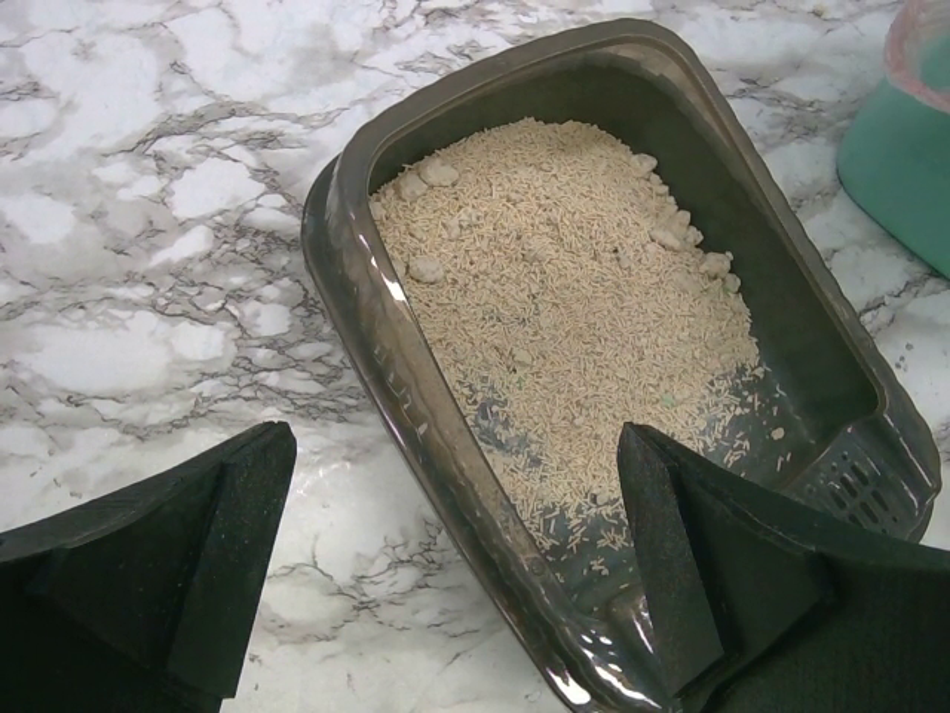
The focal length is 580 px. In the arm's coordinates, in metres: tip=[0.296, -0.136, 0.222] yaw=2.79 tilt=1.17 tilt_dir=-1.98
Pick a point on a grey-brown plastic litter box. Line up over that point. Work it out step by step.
Grey-brown plastic litter box: at (866, 461)
Spot straight below the gripper: (423, 484)
Error right in the picture: about 0.238 m
Error up in the picture: about 0.015 m
Picture right, in the arm's axes = (cos(yaw), sin(yaw)) = (cos(2.79), sin(2.79)) = (-0.939, 0.344)
Picture up, in the arm's axes = (-sin(yaw), cos(yaw)) = (-0.344, -0.939)
Move = error right * picture right + error up * picture up = 0.238 * (-0.939, 0.344) + 0.015 * (-0.344, -0.939) = (-0.229, 0.068) m
New position = tip + move = (0.296, -0.136) + (-0.229, 0.068) = (0.067, -0.068) m
Length of the move = sqrt((-0.229)^2 + 0.068^2) = 0.239 m
Lined up already (within 0.02 m)? 0.239 >= 0.02, so no
